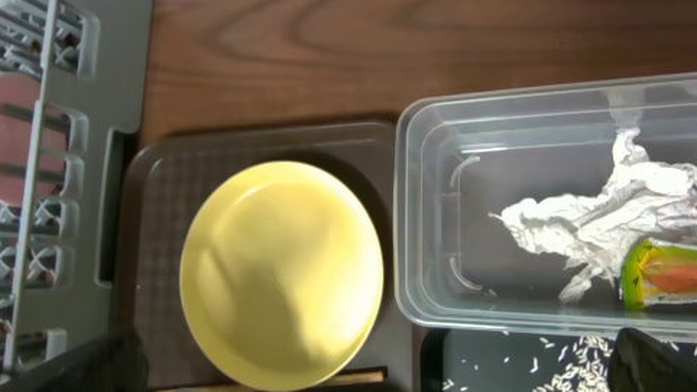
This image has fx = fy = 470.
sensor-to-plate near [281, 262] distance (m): 0.40
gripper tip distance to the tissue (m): 0.28
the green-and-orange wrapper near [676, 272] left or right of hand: right
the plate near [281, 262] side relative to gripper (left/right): left
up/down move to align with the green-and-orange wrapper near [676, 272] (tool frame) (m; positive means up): -0.09
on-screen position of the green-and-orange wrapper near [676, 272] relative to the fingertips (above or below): above
